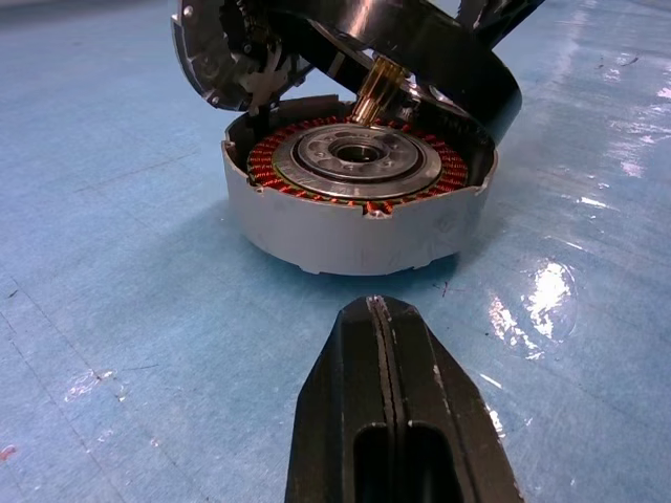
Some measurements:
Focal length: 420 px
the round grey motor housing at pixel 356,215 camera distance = 108 mm
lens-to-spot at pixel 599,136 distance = 224 mm
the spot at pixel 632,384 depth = 110 mm
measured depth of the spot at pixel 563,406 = 105 mm
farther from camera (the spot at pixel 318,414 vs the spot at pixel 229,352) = the spot at pixel 229,352
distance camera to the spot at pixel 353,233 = 109 mm
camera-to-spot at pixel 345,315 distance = 86 mm
